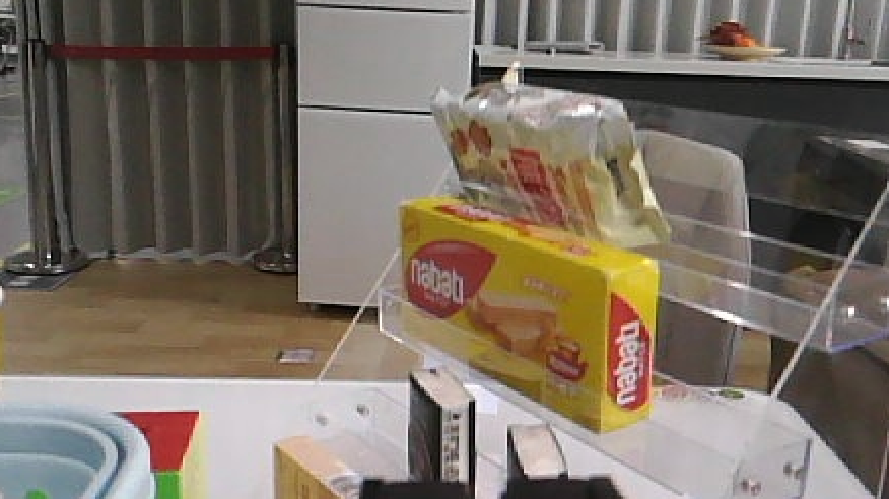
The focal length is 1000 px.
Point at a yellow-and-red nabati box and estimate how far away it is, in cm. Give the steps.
Pixel: (544, 307)
Endpoints: (503, 380), (549, 228)
Span in the image = √((549 − 503)² + (380 − 228)²) = 159 px
Actual span ≈ 9.3 cm
Distance from the camera = focal length × actual span ÷ span in the image = 1000 × 9.3 ÷ 159 = 58.5 cm
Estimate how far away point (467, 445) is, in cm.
56.2
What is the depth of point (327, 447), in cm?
63.6
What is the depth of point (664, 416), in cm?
53.9
